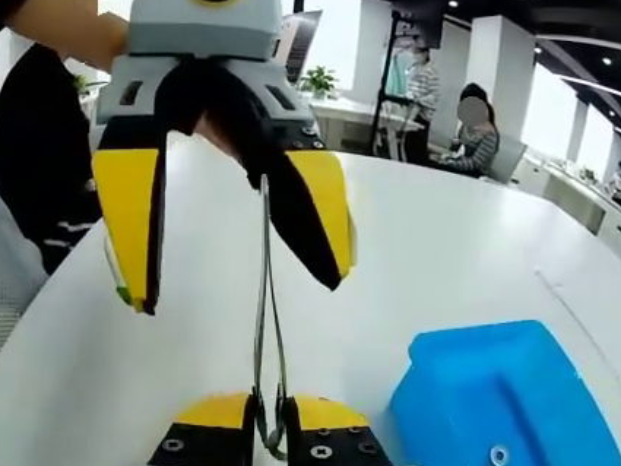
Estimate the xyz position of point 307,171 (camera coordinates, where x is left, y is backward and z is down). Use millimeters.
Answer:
(1, -105, -21)

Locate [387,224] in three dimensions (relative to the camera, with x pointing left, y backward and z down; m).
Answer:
(-0.101, -0.395, -0.012)

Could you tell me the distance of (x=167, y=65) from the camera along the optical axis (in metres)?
0.12

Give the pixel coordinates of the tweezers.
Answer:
(266, 294)

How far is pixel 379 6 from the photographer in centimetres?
351.8

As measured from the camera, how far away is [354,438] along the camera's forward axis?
0.238 feet

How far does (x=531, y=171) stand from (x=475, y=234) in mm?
2967

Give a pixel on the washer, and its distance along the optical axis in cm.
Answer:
(498, 456), 12.4 cm

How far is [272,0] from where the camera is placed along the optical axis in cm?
12.3

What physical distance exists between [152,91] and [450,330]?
7.33 inches

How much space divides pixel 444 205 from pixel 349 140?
234.4cm

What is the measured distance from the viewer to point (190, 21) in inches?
4.46

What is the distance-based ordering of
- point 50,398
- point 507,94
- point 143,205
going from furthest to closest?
point 507,94
point 50,398
point 143,205

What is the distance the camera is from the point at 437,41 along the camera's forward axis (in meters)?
1.40

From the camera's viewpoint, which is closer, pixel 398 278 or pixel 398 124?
pixel 398 278

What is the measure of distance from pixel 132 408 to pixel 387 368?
162 mm

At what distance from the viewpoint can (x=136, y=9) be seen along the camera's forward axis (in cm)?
10.0

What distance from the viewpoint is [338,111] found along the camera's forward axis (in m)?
2.06

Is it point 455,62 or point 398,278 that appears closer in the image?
point 398,278
